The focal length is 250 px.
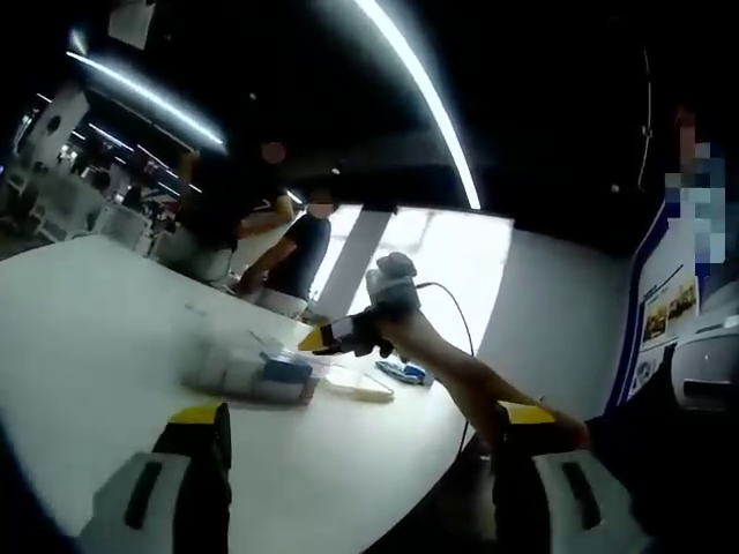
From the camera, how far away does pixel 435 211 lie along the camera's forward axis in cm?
327.0

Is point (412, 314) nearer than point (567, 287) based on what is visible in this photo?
Yes

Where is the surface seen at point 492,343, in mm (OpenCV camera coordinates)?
(1310, 539, 2249)

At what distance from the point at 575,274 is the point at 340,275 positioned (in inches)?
132.42

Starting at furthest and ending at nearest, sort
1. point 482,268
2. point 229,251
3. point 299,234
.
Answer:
point 482,268, point 299,234, point 229,251

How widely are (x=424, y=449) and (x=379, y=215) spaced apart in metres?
3.880

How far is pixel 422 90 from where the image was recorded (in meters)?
1.293

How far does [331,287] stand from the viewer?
155.44 inches

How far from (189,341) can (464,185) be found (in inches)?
103.28

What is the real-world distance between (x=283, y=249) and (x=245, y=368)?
4.381ft

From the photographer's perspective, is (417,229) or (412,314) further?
(417,229)

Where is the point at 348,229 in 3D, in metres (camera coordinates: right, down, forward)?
(-0.318, -1.106, 4.251)

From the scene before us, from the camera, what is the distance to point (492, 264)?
8.298 feet

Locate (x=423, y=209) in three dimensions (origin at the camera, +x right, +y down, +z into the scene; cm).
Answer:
(84.5, -120.7, 339.8)

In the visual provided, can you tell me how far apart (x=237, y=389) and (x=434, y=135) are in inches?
112.06

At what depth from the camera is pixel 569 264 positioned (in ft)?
6.355

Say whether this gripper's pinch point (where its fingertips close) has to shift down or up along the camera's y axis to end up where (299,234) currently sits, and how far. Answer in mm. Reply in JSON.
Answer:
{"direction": "up", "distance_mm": 419}

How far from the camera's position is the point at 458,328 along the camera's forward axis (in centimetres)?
254.0

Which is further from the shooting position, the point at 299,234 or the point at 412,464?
the point at 299,234

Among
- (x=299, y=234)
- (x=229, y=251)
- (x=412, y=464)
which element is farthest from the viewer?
(x=299, y=234)

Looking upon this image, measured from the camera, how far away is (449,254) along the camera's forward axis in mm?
2920

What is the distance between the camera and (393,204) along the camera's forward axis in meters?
3.786

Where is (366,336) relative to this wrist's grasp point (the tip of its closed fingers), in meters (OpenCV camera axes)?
(0.003, 0.007, 0.181)

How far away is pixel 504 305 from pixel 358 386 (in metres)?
2.323

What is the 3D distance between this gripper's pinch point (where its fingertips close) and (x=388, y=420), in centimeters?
36.2

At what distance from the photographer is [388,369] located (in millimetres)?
1024

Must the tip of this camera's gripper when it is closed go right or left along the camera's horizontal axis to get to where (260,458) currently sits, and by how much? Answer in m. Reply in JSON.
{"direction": "left", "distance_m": 0.094}
